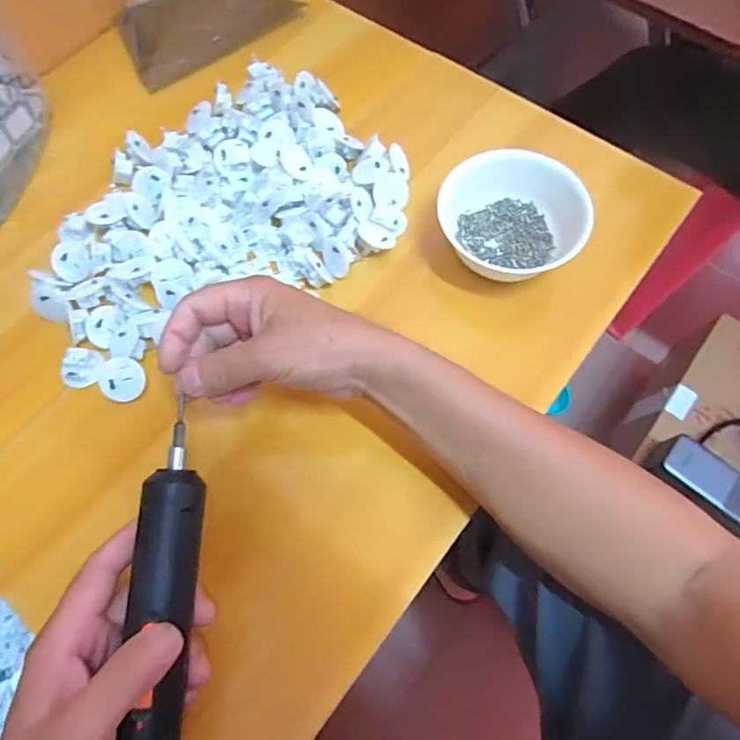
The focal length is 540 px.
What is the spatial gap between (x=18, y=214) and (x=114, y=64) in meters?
0.190

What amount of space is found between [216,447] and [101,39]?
0.463 m

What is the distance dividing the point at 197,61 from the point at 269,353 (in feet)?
1.365

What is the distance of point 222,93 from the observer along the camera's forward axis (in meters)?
0.505

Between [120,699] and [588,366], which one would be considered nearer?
[120,699]

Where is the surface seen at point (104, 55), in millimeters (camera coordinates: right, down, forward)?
(-272, -322, 550)

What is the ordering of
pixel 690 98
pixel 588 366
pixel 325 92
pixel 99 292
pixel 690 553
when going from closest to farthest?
1. pixel 690 553
2. pixel 99 292
3. pixel 325 92
4. pixel 690 98
5. pixel 588 366

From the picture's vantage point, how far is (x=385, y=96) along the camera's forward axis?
0.540 meters

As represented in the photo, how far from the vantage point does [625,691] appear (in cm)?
35.2

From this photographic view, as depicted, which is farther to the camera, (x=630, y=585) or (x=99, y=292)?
(x=99, y=292)

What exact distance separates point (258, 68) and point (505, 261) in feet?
1.036

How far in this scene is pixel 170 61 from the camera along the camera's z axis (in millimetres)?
553

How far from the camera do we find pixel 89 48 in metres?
0.551

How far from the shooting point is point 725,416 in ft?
2.223

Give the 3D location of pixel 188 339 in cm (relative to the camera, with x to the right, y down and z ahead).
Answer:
(-11.2, -1.9, 32.9)

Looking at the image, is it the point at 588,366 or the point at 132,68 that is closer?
the point at 132,68

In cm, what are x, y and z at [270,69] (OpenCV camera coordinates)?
(-9.7, -29.6, 52.7)

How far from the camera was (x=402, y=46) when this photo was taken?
21.50 inches

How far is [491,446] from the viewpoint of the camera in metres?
0.319

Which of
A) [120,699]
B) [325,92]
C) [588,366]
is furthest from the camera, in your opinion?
[588,366]

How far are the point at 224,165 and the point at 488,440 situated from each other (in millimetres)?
330

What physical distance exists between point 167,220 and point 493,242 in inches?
10.84

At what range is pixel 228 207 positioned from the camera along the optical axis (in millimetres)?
463
